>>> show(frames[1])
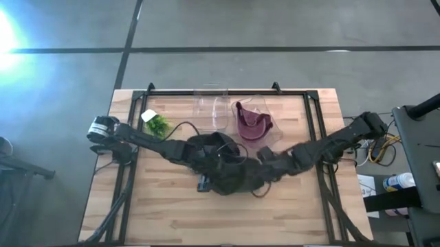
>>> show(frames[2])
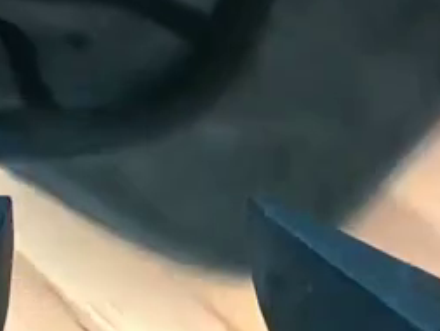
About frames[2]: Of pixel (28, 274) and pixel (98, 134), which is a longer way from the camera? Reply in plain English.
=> Of the pair pixel (28, 274) and pixel (98, 134), the one farther out is pixel (28, 274).
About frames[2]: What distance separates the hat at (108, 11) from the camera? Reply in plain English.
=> Along the camera's viewing axis, the hat at (108, 11) is 241 mm out.
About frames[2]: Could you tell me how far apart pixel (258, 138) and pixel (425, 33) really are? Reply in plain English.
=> Pixel (425, 33) lies at a distance from pixel (258, 138) of about 71 mm.
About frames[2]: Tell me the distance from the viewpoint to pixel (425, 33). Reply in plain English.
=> The scene depth at pixel (425, 33) is 218 mm.
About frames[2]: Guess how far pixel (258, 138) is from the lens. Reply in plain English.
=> Pixel (258, 138) is at a depth of 243 mm.
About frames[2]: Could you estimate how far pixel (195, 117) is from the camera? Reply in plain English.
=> From the lens, pixel (195, 117) is about 242 mm away.
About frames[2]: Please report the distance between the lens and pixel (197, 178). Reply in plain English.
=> In camera coordinates, pixel (197, 178) has a depth of 246 mm.
